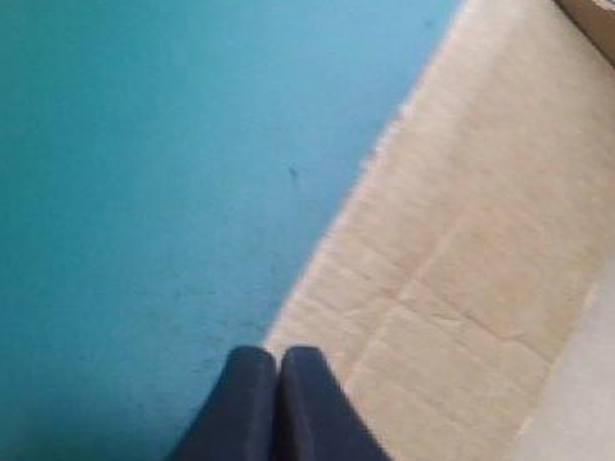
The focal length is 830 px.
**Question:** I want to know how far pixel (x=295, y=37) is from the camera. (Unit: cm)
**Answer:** I'd say 36.3 cm.

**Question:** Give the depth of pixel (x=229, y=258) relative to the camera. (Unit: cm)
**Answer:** Approximately 34.7 cm.

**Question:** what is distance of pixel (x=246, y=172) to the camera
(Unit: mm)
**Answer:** I'd estimate 353 mm.

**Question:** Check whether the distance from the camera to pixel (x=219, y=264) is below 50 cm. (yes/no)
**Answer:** yes

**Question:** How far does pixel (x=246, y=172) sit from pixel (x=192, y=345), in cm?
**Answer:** approx 7.6 cm

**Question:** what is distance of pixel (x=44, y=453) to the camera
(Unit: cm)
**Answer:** 33.6 cm or so.

